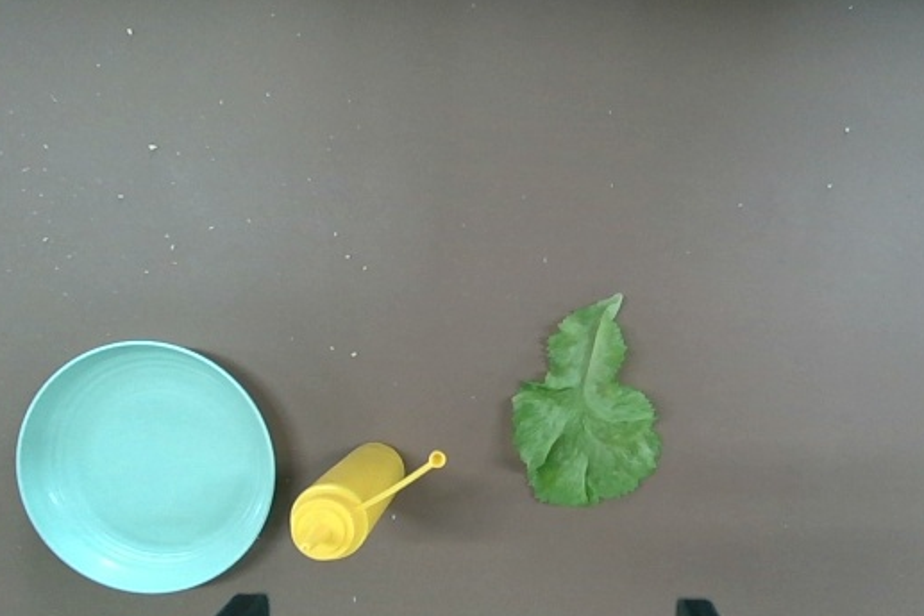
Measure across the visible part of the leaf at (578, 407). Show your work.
Actual span ≈ 13.6 cm
Edge pixels: (557, 333), (605, 499)
Span in pixels = √((605 − 557)² + (499 − 333)²) = 173 px
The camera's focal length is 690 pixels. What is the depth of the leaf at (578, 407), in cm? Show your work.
Distance from the camera = focal length × actual span / span in pixels = 690 × 13.6 / 173 = 54.2 cm
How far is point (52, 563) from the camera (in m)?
0.56
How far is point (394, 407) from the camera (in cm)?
54.8
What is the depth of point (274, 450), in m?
0.55
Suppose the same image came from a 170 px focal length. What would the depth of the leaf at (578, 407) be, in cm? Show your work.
Distance from the camera = focal length × actual span / span in pixels = 170 × 13.6 / 173 = 13.4 cm
